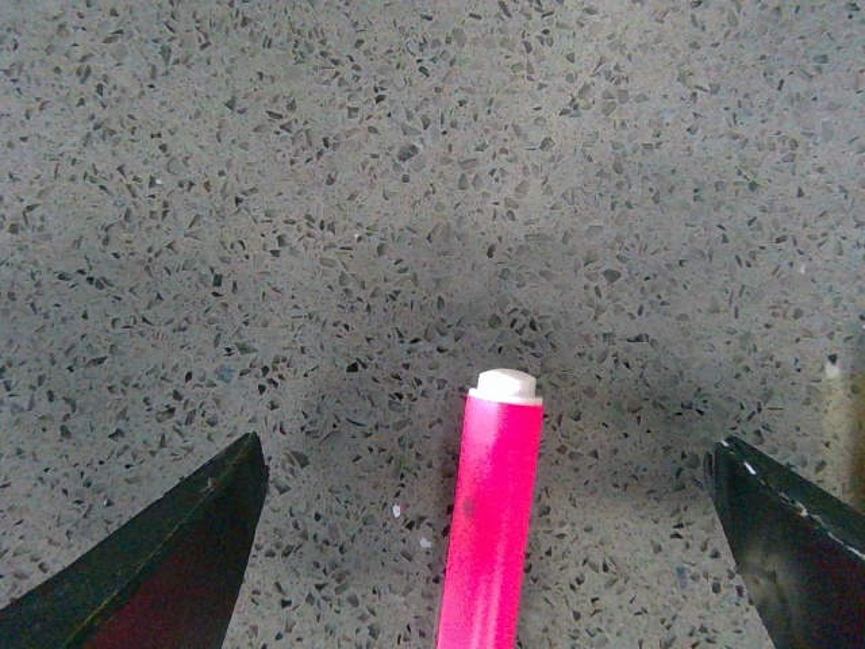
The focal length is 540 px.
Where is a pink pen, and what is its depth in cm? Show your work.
Pixel: (503, 419)
Edge pixels: (454, 506), (528, 515)
Span in the image = sqrt((528 - 454)^2 + (515 - 506)^2) = 75 px
Actual span ≈ 1.4 cm
Depth = focal length * actual span / span in the image = 540 * 1.4 / 75 = 10.1 cm
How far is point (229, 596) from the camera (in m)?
0.088
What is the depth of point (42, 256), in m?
0.114
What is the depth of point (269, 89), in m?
0.116
